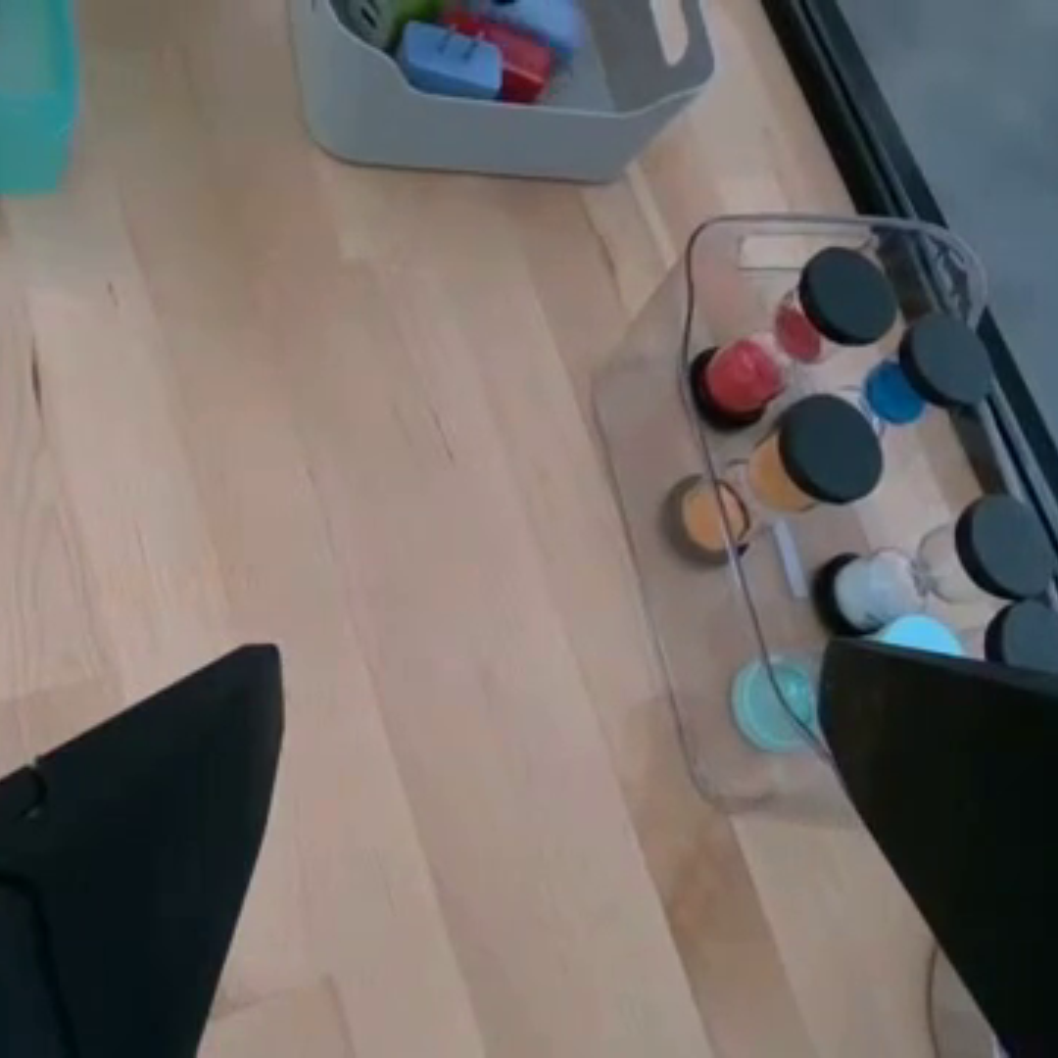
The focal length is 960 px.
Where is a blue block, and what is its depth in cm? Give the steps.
Position in the image: (451, 63)
Opposite edges: (397, 50), (500, 76)
Span in the image = √((500 − 397)² + (76 − 50)²) = 106 px
Physical span ≈ 4.8 cm
Distance from the camera = focal length × physical span / span in the image = 960 × 4.8 / 106 = 43.5 cm
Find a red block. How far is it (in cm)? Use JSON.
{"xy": [527, 57], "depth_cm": 47.3}
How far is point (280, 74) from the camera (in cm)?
47.3
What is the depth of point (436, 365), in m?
0.451
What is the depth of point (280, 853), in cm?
36.1
